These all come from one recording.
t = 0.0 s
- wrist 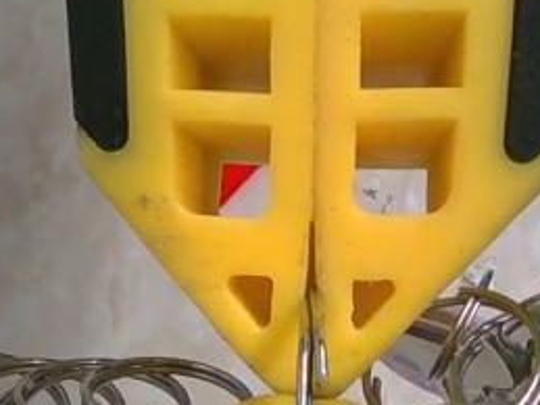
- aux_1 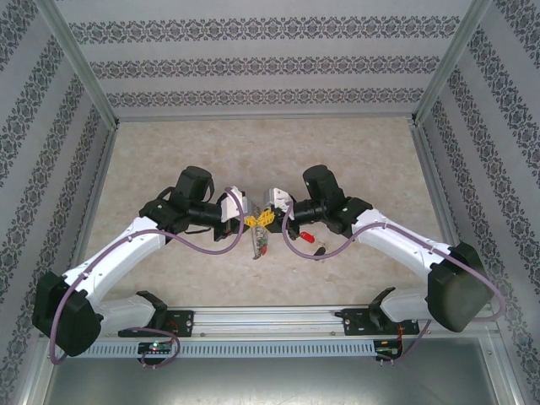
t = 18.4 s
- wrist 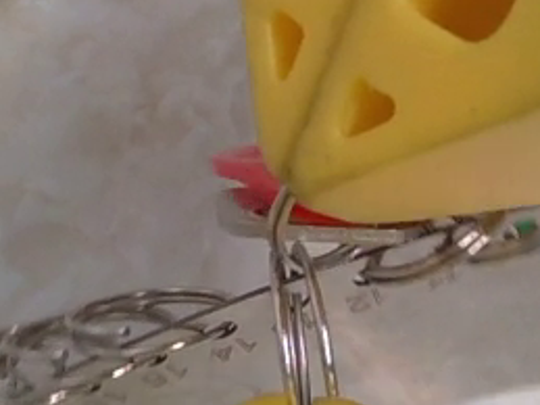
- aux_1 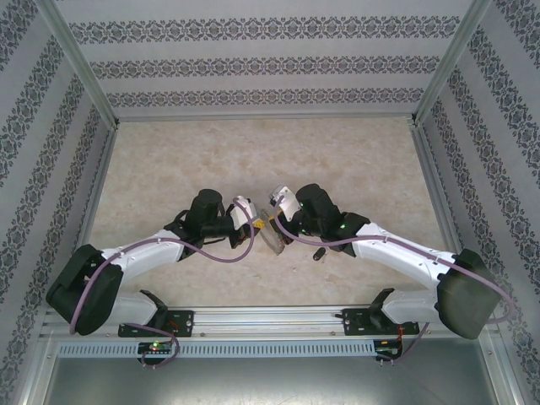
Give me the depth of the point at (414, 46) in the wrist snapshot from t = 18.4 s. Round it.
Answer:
Roughly 6 cm
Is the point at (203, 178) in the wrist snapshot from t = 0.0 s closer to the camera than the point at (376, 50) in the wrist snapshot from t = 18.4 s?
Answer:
No
